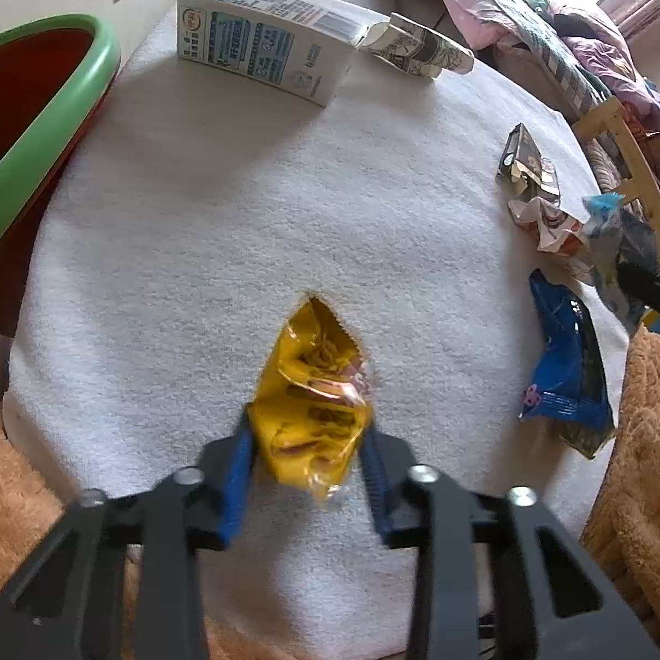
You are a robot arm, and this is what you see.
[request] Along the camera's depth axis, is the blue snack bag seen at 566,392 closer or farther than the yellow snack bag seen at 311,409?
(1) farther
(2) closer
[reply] (1)
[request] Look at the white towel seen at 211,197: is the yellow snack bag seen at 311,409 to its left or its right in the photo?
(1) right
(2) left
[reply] (1)
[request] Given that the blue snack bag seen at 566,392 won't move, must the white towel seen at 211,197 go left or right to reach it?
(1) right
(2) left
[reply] (1)
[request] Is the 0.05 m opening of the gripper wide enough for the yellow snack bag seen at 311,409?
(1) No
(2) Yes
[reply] (2)
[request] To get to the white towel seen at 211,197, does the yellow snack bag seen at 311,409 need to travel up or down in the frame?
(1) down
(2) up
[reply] (2)
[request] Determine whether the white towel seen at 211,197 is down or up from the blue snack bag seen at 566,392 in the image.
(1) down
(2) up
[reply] (2)
